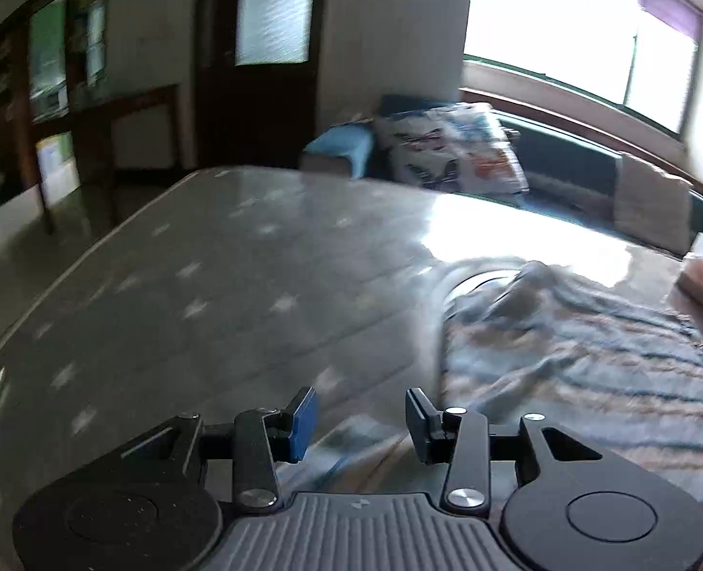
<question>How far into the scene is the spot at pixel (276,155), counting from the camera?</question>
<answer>It's roughly 223.5 centimetres from the lens.</answer>
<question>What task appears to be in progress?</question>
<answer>The gripper appears to be handling a striped cloth.</answer>
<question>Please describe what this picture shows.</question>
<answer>The picture shows a black gripper in front of a glossy surface with a striped cloth on it, in a room with a blue sofa, cushions, a window and a dark door.</answer>
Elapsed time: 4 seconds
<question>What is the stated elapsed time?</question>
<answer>The stated elapsed time is 4 seconds.</answer>
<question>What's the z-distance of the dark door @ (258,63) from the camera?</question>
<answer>Depth: 196.7 centimetres.</answer>
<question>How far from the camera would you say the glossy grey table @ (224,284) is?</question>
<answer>35.9 centimetres or so.</answer>
